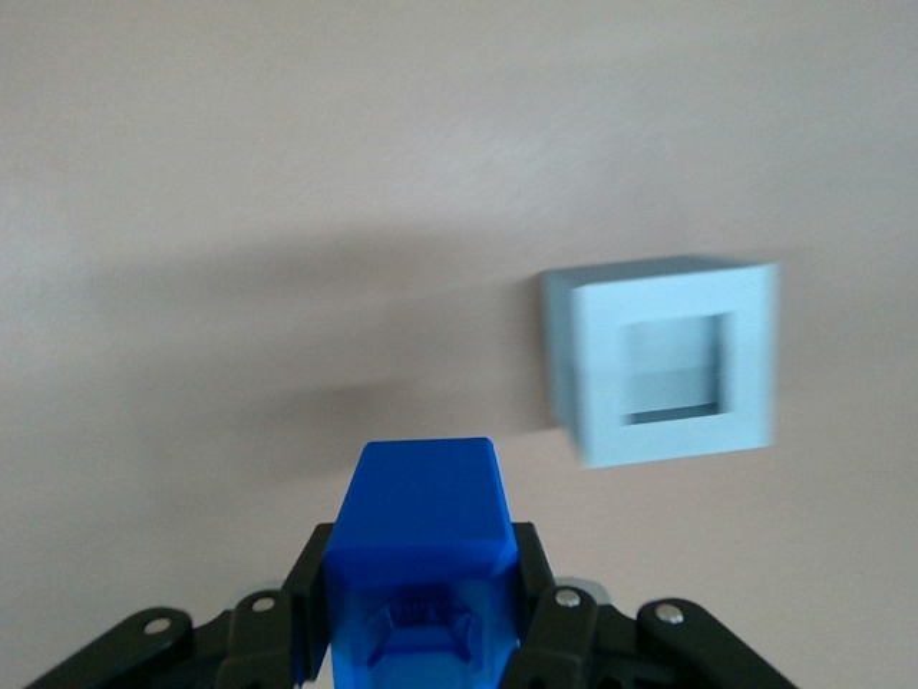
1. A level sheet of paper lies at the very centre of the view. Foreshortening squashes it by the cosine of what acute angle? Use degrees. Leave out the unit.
12
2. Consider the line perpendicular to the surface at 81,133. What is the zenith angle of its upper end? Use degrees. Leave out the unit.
0
